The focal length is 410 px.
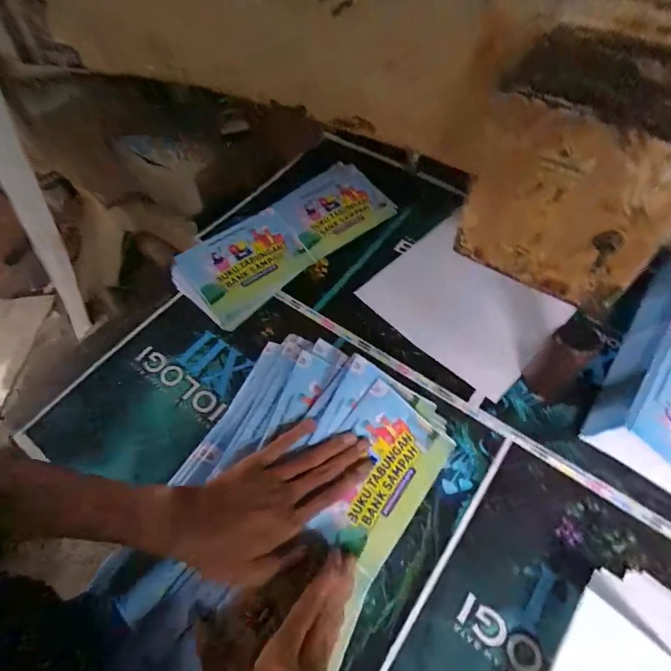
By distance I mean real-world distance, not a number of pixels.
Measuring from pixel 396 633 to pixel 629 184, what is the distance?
0.373 m

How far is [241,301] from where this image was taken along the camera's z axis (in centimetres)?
53.3

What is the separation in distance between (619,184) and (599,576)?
12.98 inches

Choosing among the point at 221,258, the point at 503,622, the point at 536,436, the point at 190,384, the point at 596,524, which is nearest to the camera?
the point at 503,622

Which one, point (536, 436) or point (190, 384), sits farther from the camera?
point (190, 384)

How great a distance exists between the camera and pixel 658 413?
38.3 centimetres

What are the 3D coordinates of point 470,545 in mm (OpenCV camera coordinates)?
(125, 195, 380)

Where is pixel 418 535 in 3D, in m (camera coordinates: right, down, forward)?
(0.078, 0.187, 0.385)

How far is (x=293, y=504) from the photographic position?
14.73 inches

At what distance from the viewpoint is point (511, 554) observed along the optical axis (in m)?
0.376

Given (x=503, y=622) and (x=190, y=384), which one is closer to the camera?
(x=503, y=622)

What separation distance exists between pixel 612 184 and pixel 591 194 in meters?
0.011

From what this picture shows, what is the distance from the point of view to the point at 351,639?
0.349 m

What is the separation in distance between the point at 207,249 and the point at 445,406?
36.0 centimetres

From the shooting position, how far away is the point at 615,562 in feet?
1.203

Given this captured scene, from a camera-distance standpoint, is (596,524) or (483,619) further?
(596,524)

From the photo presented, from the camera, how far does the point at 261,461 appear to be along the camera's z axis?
15.19 inches

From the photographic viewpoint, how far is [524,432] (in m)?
0.437

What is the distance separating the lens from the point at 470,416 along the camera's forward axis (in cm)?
44.7

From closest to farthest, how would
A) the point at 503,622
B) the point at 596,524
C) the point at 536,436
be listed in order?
the point at 503,622, the point at 596,524, the point at 536,436

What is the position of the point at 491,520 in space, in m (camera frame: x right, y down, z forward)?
(0.149, 0.176, 0.391)

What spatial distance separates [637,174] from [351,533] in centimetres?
34.6

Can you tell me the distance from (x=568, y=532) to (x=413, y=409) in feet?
0.586
